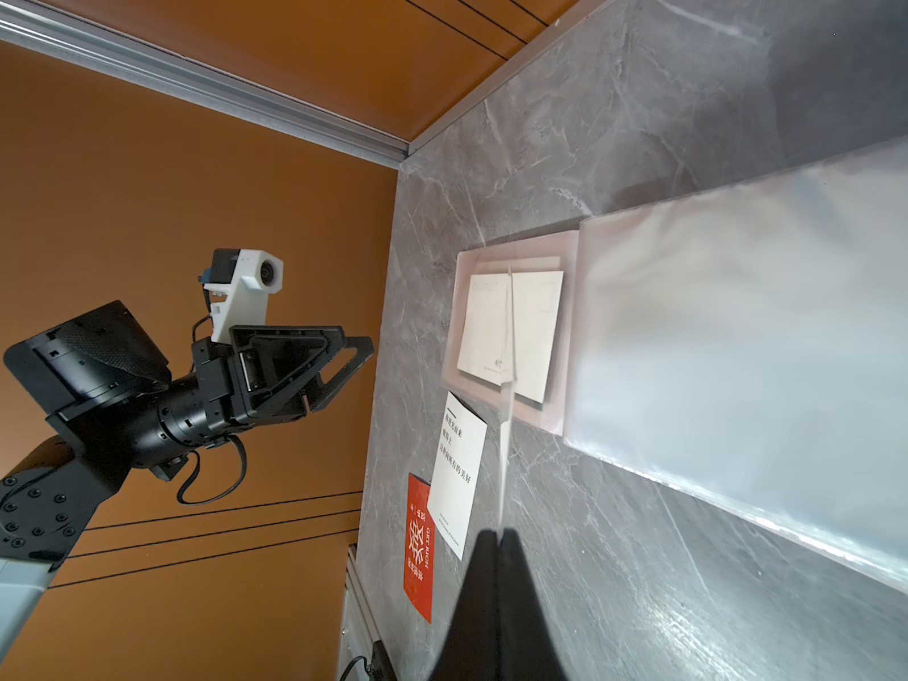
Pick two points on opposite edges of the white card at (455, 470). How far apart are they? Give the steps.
True span ≈ 14.4 cm
Edges: (443, 537), (467, 408)
Span in pixels = √((467 - 443)² + (537 - 408)²) = 131 px
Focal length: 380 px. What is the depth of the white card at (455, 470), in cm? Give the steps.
Depth = focal length · true span / span in pixels = 380 · 14.4 / 131 = 41.8 cm
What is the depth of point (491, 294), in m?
0.36
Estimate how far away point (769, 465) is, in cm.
16.6
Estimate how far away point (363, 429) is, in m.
0.74
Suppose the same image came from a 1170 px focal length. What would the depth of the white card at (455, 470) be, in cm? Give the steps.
Depth = focal length · true span / span in pixels = 1170 · 14.4 / 131 = 128.6 cm
